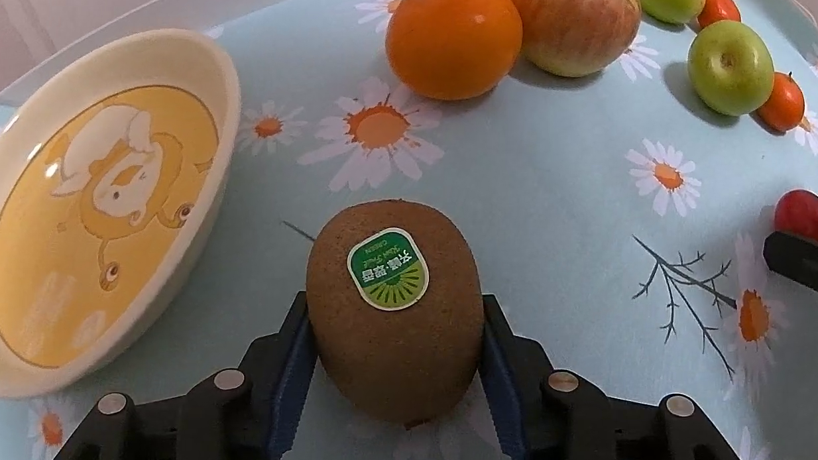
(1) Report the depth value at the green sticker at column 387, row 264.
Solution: 9.6 cm
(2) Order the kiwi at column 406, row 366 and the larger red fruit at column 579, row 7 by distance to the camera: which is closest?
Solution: the kiwi
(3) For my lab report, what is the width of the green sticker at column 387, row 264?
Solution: 1.7 cm
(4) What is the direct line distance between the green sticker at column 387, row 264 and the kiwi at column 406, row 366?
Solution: 2.4 cm
